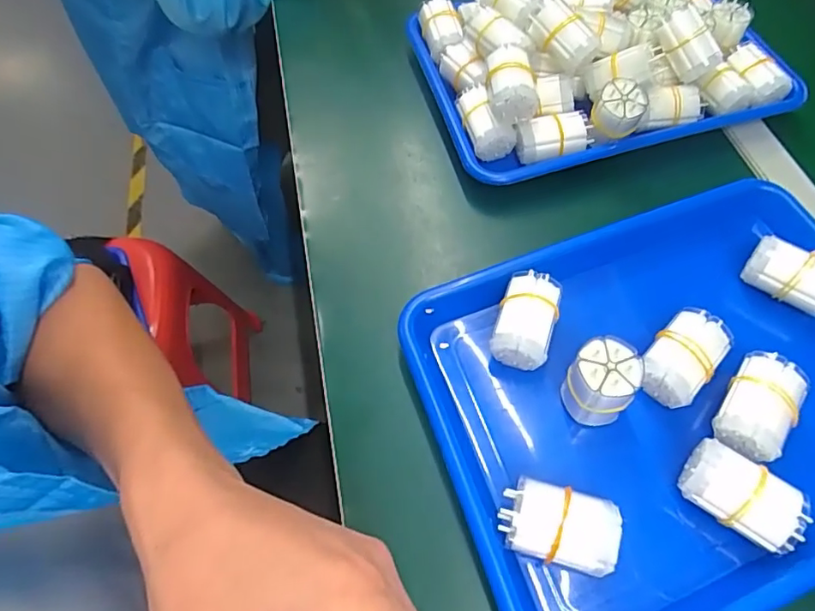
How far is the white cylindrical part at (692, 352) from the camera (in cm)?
35.9
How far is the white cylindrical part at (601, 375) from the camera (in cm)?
34.2
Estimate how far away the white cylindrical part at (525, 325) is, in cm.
37.7
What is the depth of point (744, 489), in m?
0.296
